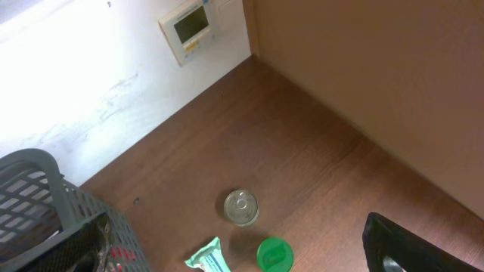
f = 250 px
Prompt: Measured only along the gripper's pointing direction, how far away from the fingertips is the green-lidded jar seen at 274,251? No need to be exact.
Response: 24 centimeters.

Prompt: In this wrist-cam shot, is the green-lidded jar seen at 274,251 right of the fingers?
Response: Yes.

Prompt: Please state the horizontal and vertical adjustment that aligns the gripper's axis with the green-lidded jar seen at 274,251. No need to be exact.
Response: 6 centimeters right, then 30 centimeters down.

